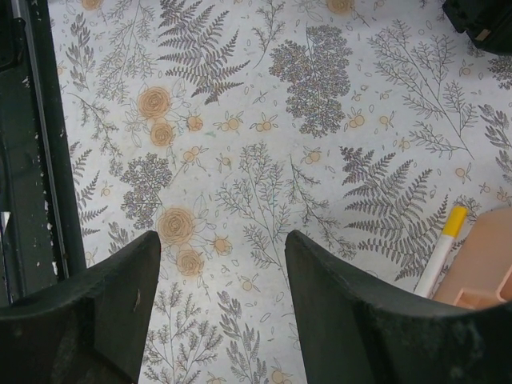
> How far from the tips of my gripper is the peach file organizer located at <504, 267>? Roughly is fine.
Approximately 22 cm
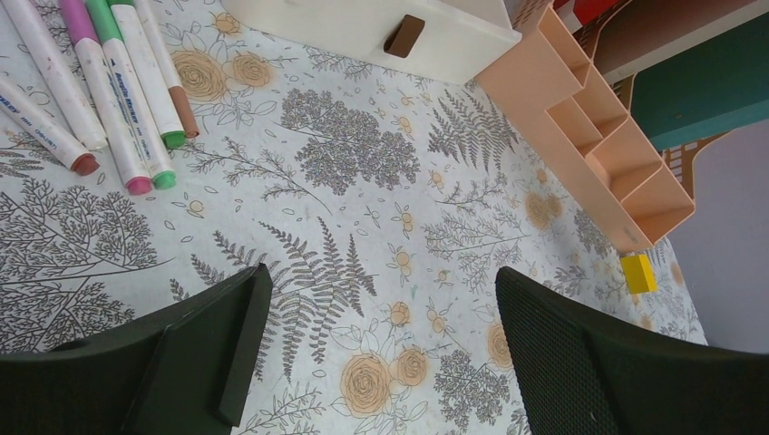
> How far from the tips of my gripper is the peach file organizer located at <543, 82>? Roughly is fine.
Approximately 36 cm
